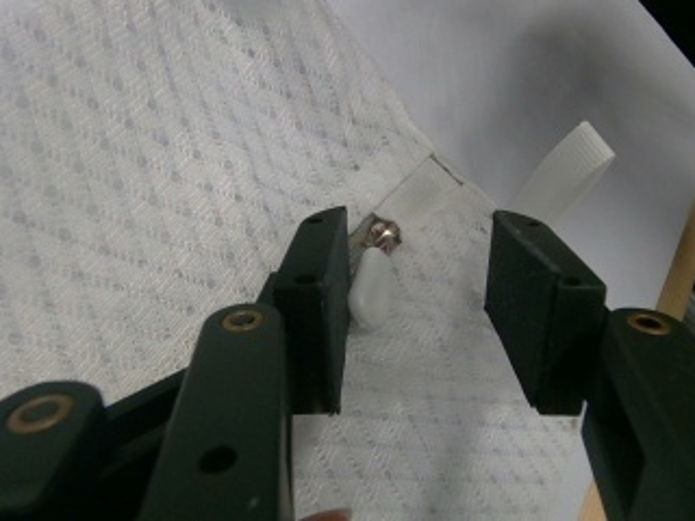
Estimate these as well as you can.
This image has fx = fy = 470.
The straight-line distance between the surface at x=565, y=487 and the surface at x=316, y=51 is 142 mm.
The actual distance between the surface at x=437, y=328 and the surface at x=426, y=311 is close to 5 mm.
The surface at x=565, y=487 sits 125 mm from the camera.
The range from the camera to the surface at x=148, y=239 is 104 mm.
The straight-line distance between the surface at x=148, y=239 and the surface at x=520, y=83 is 143 mm.
The camera sees the surface at x=520, y=83 at a depth of 174 mm.
The distance between the camera and the surface at x=426, y=311 comes out to 122 mm.
